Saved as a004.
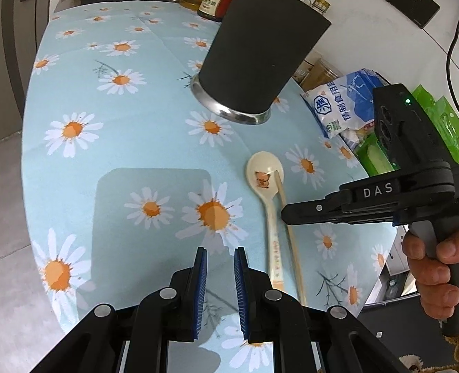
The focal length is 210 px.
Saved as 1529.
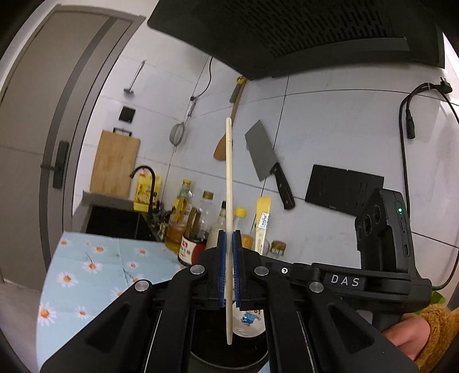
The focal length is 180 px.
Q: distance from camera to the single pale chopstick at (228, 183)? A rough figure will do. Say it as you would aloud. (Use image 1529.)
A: Six inches
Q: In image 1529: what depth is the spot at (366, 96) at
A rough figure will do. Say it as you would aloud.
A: Eleven inches
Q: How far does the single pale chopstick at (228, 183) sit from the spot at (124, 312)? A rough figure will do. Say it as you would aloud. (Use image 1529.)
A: Five inches
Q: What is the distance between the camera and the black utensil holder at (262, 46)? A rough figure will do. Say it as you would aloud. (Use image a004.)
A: Seven inches
